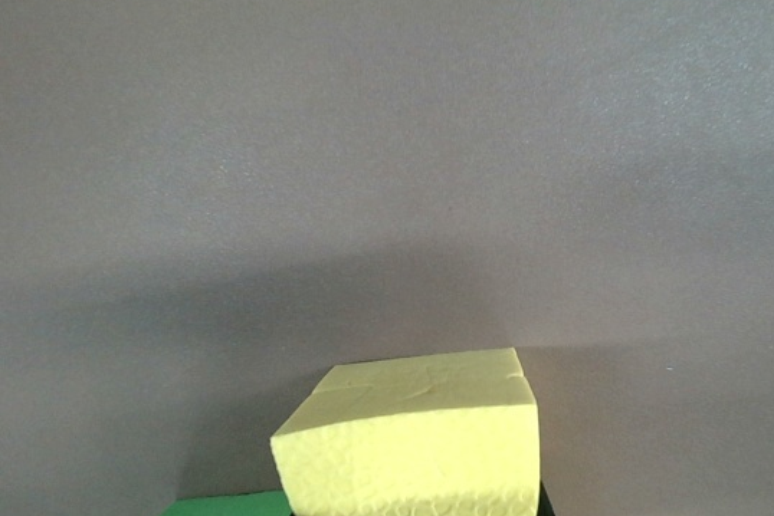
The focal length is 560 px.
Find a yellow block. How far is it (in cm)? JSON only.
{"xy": [407, 459], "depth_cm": 12.3}
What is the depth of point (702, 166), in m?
0.17
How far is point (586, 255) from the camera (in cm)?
17.3
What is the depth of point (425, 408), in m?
0.12
